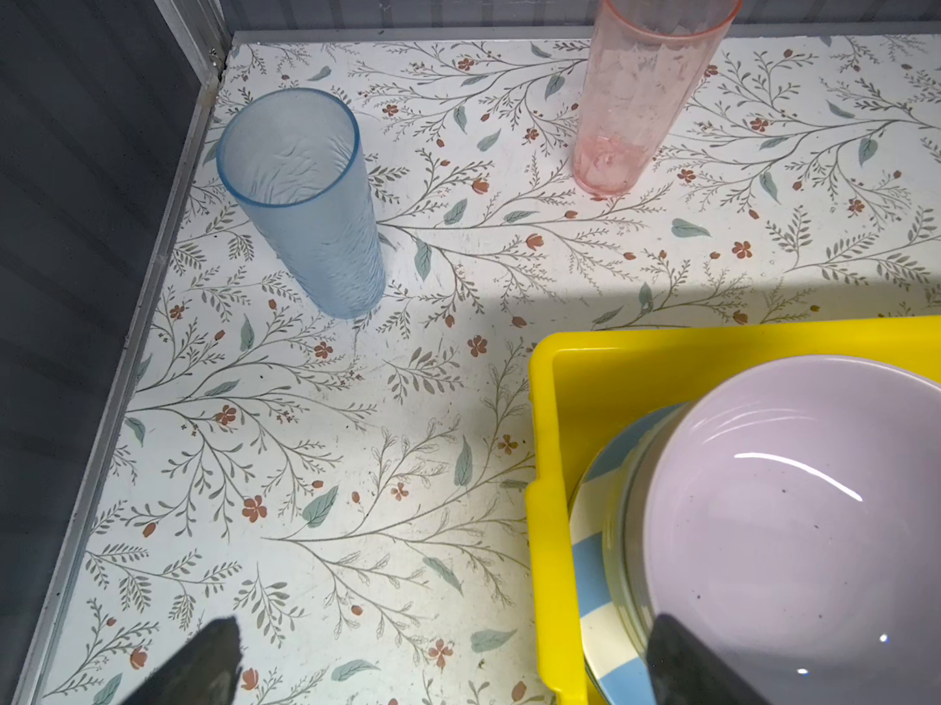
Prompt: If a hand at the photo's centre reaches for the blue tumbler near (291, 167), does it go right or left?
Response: left

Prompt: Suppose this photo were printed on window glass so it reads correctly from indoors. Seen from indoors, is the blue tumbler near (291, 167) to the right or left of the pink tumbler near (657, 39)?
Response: left

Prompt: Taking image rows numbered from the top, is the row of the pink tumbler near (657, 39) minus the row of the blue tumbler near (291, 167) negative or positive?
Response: negative

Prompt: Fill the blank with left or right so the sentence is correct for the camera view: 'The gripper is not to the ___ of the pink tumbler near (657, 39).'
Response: right

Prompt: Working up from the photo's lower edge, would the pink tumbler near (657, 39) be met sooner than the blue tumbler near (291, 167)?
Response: no

